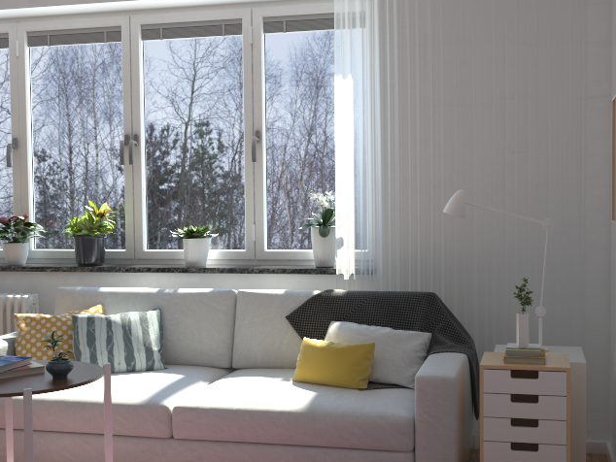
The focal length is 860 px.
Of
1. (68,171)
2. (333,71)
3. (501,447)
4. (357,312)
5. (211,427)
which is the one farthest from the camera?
(68,171)

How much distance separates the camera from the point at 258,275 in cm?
479

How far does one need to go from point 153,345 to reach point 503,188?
1.93 metres

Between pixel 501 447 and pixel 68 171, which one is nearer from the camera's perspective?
pixel 501 447

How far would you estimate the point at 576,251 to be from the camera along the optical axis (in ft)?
14.0

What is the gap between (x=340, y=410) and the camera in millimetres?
3550

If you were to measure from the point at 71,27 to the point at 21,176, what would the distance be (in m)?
0.96

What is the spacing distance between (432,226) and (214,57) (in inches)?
65.9

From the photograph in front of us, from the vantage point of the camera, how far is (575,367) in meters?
3.65

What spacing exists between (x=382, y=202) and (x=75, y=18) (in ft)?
7.37

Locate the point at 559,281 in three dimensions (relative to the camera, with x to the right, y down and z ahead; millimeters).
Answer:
(1261, 256, 4284)

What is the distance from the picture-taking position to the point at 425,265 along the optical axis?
446 cm

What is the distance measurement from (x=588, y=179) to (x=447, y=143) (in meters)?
0.73

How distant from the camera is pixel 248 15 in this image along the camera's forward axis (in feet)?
16.3

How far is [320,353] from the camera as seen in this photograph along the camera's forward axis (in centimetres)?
391

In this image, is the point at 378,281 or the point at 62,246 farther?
the point at 62,246

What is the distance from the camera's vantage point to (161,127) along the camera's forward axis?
518 cm

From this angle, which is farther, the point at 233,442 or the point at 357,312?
the point at 357,312

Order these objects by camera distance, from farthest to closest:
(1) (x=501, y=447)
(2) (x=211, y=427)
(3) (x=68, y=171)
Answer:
(3) (x=68, y=171), (2) (x=211, y=427), (1) (x=501, y=447)

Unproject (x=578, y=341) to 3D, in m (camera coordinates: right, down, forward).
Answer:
(1.36, 0.55, 4.27)

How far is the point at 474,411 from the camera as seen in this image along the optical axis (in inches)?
165

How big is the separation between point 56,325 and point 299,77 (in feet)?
6.27

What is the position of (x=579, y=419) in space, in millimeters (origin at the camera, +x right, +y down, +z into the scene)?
(1166, 811, 3652)
